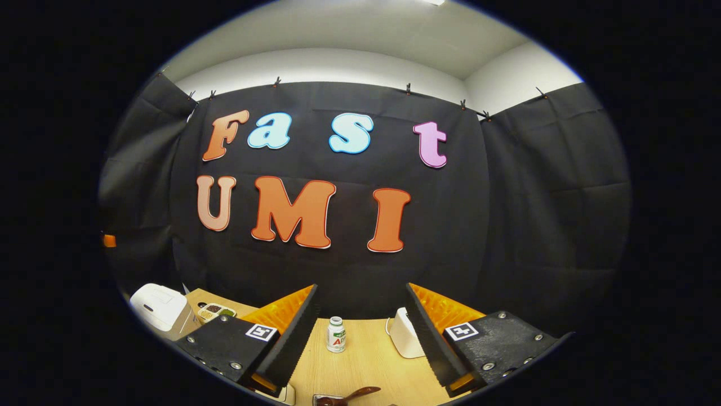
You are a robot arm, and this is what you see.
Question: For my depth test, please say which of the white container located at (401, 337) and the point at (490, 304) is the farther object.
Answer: the point at (490, 304)

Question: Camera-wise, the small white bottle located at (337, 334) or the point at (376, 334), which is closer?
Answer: the small white bottle located at (337, 334)

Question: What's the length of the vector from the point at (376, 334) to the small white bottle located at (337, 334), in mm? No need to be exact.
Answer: around 245 millimeters

